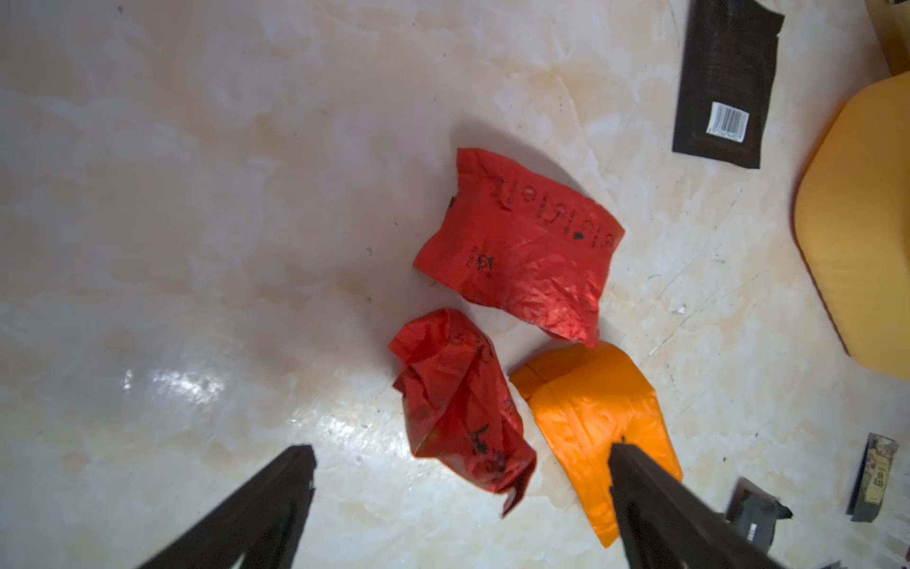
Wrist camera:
Looking at the gripper, you'd find the flatter red tea bag at x=521, y=251 off to the right in this shot.
Toward the crumpled red tea bag at x=458, y=404, the flatter red tea bag at x=521, y=251 must move in the image in this vertical direction: down.
